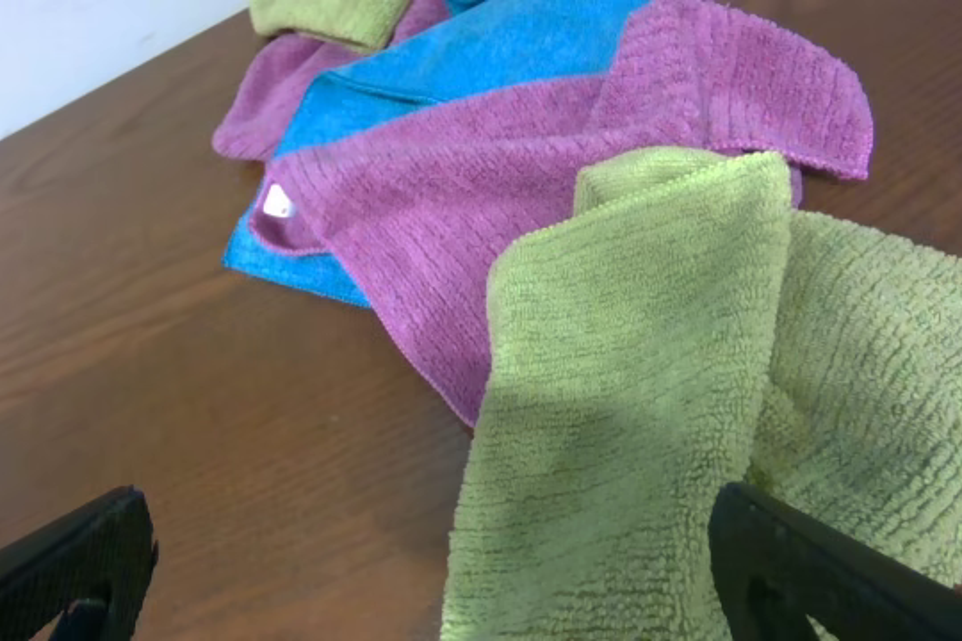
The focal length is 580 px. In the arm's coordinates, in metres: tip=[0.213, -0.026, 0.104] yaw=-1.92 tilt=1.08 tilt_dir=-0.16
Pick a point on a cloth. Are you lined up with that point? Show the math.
Cloth: at (642, 392)
Where the gripper would land, going straight down: (541, 625)
Offset right in the image: about 0.043 m
Offset up in the image: about 0.056 m
Image right, in the arm's axes = (cos(yaw), sin(yaw)) = (cos(-1.92), sin(-1.92)) = (-0.342, -0.940)
Image up, in the arm's axes = (-sin(yaw), cos(yaw)) = (0.940, -0.342)
Move = offset right * image right + offset up * image up = 0.043 * (-0.342, -0.940) + 0.056 * (0.940, -0.342) = (0.038, -0.060) m
Goal = tip + move = (0.213, -0.026) + (0.038, -0.060) = (0.251, -0.086) m
Distance to move = sqrt(0.038^2 + (-0.060)^2) = 0.071 m
Lined up (within 0.02 m)? 0.071 >= 0.02, so no
